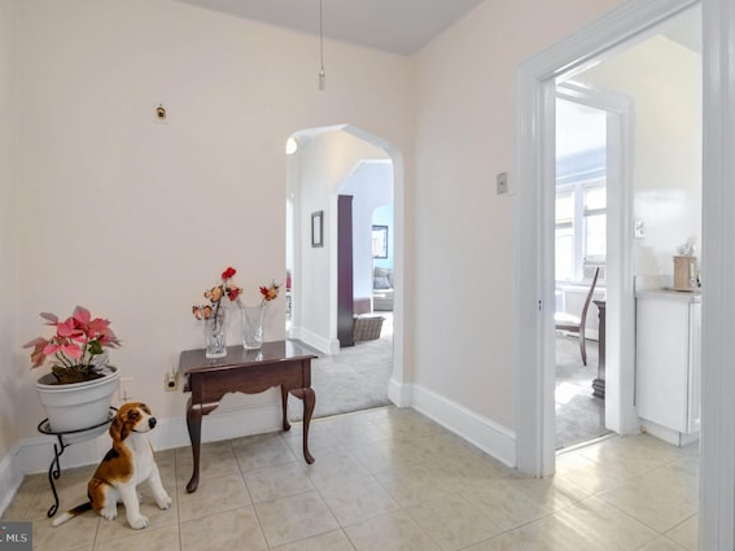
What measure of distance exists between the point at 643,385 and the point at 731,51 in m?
2.03

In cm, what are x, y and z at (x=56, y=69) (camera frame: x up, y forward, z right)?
(112, 206, -169)

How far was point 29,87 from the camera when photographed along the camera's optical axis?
201 cm

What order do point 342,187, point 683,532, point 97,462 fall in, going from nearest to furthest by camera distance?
point 683,532, point 97,462, point 342,187

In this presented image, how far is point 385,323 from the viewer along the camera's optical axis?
6.90 m

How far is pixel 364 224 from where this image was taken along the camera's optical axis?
5.80 meters

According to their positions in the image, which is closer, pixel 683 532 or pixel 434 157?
pixel 683 532

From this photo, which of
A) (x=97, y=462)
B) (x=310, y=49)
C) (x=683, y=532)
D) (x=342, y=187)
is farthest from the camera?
(x=342, y=187)

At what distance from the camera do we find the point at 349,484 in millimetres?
1961

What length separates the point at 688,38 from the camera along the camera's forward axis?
2.69 metres

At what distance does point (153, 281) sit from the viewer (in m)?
2.28

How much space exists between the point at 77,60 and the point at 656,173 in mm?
3676

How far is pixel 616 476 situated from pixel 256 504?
1854mm

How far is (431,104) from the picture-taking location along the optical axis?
2853mm

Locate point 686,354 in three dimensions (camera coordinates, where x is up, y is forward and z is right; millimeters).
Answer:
(-475, 2378, 1910)

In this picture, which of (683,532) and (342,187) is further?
(342,187)

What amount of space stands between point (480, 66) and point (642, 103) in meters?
1.20

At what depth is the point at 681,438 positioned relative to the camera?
2.44 metres

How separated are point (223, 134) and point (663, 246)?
3062 millimetres

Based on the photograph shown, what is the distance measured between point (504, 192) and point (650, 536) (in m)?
1.69

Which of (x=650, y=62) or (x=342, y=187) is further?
(x=342, y=187)

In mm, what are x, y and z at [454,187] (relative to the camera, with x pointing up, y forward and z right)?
(590, 2612, 578)

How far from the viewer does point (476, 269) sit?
2.43 meters
